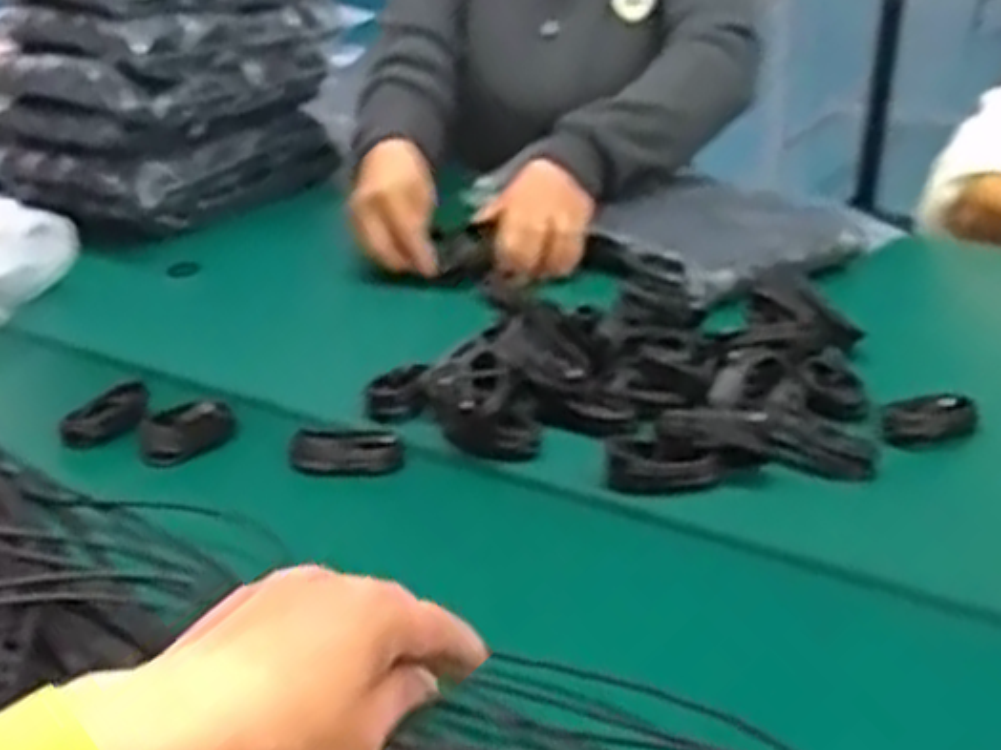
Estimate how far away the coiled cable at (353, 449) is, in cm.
88.2
